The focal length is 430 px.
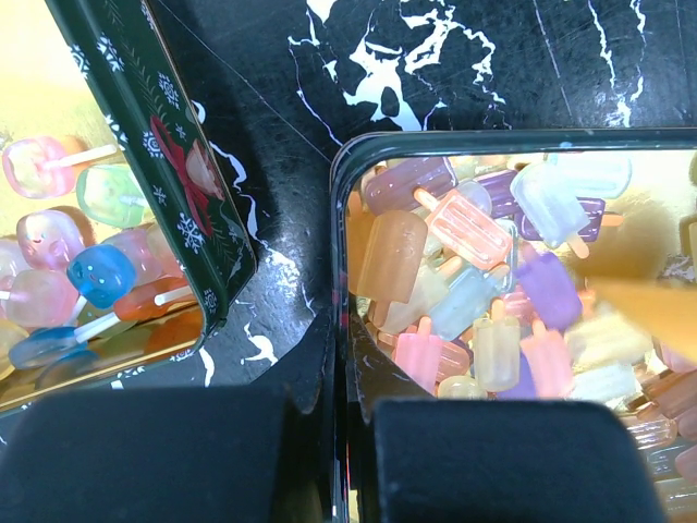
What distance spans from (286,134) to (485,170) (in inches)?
2.71

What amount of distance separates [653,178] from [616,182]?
13 millimetres

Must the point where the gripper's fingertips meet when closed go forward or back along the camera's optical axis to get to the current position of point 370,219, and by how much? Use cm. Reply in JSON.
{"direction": "back", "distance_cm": 1.8}

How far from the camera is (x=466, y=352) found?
14.5 cm

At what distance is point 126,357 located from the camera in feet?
0.464

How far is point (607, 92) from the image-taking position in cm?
14.3

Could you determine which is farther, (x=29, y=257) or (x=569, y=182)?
(x=29, y=257)

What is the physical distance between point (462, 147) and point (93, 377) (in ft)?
0.433

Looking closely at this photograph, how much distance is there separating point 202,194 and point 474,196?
3.28 inches

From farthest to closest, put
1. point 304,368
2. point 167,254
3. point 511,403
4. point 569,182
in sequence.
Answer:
1. point 167,254
2. point 569,182
3. point 304,368
4. point 511,403

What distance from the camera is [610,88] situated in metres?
0.143

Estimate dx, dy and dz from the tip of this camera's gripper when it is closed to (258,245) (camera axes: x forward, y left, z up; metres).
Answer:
(0.013, 0.033, 0.027)

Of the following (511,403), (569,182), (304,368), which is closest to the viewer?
(511,403)

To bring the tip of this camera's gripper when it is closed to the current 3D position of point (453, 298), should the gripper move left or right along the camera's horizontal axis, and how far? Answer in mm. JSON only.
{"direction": "right", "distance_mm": 36}

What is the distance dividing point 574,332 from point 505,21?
107mm

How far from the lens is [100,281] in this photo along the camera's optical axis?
0.143m

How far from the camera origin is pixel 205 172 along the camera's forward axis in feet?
0.457

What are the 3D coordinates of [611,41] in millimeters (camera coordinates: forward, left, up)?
(138, -86, 74)

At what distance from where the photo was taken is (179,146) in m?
0.125

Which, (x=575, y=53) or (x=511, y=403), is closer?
(x=511, y=403)

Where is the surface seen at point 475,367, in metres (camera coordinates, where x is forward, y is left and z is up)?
(0.148, -0.044, -0.036)

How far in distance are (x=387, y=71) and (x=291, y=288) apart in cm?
8.6

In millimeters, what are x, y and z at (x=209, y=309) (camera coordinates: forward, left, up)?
(113, 37, -12)

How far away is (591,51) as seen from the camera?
0.139 meters

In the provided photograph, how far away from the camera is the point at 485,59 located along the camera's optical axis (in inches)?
5.54

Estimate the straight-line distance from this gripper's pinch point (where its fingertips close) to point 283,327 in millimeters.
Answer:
34

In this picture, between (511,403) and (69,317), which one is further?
(69,317)
